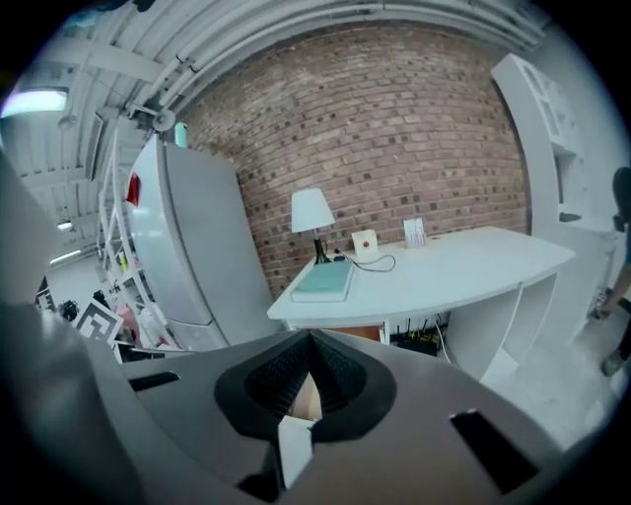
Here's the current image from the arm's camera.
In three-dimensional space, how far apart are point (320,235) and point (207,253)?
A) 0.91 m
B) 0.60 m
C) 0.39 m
B

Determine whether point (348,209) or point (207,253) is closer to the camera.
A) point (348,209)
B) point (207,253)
B

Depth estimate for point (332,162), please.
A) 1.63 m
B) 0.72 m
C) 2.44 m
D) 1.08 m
B

